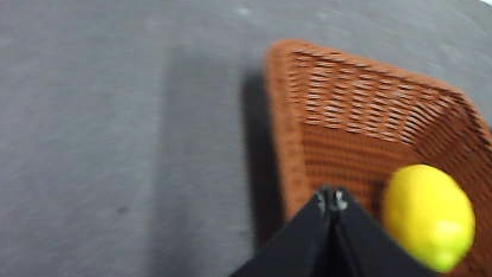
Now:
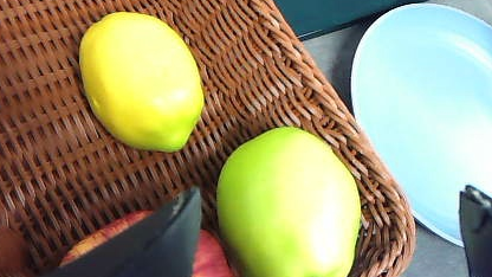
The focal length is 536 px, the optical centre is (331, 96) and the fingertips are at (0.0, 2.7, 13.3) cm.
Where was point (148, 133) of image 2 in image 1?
[429, 244]
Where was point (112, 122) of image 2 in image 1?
[406, 227]
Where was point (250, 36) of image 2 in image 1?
out of view
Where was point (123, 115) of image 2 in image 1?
[417, 222]
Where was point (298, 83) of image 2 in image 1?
out of view
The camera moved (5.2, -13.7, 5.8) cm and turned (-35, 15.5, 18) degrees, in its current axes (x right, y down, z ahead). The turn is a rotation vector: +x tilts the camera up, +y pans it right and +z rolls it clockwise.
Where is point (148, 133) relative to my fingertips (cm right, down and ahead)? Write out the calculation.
In image 1: (429, 244)
Lens distortion: small
Without the rotation = (429, 244) rotated by (35, -15.5, -18) degrees = (269, -106)
Parallax in y = -106 - 133 = -239 px
Pixels from centre = -106 - 96 = -202 px
Depth = (focal length × move down - pixels from centre × move ahead) / parallax = (536 × (-13.7) - (-202) × 5.8) / (-239) = (-7343.2 - (-1171.6)) / (-239) = -6171.6 / (-239) = 25.8 cm
Right of the camera = (x - centre x) × depth / focal length = (148 - 331) × 25.8 / 536 = -8.8 cm
Down from the camera = (y - centre y) × depth / focal length = (133 - 96) × 25.8 / 536 = 1.8 cm
Offset = (right, down, depth) - fingertips = (-8.8, 1.8, 25.8) - (0.0, 2.7, 13.3) = (-8.8, -0.9, 12.5) cm
Would the fingertips close on that exact spot? no
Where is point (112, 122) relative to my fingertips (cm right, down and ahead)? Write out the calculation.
In image 1: (406, 227)
Lens distortion: small
Without the rotation = (406, 227) rotated by (35, -15.5, -18) degrees = (242, -116)
Parallax in y = -116 - 122 = -238 px
Pixels from centre = -116 - 96 = -212 px
Depth = (focal length × move down - pixels from centre × move ahead) / parallax = (536 × (-13.7) - (-212) × 5.8) / (-238) = (-7343.2 - (-1229.6)) / (-238) = -6113.6 / (-238) = 25.7 cm
Right of the camera = (x - centre x) × depth / focal length = (112 - 331) × 25.7 / 536 = -10.5 cm
Down from the camera = (y - centre y) × depth / focal length = (122 - 96) × 25.7 / 536 = 1.2 cm
Offset = (right, down, depth) - fingertips = (-10.5, 1.2, 25.7) - (0.0, 2.7, 13.3) = (-10.5, -1.5, 12.4) cm
Would the fingertips close on that exact spot? no
